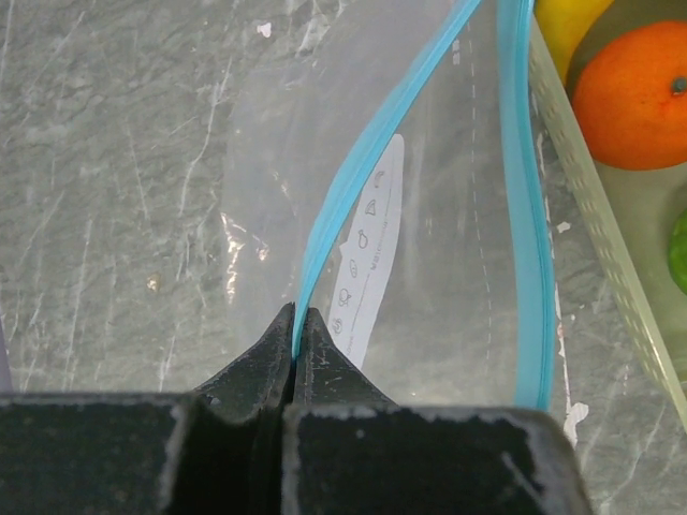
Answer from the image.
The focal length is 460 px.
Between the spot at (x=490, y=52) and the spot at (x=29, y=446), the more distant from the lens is the spot at (x=490, y=52).
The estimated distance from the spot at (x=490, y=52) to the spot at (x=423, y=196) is 105 millimeters.
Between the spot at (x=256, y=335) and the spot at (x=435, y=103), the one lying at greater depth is the spot at (x=256, y=335).
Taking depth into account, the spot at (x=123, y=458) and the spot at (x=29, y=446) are 7 millimeters apart.
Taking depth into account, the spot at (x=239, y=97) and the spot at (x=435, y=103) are 150 millimeters apart.
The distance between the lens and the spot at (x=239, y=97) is 361 millimeters.
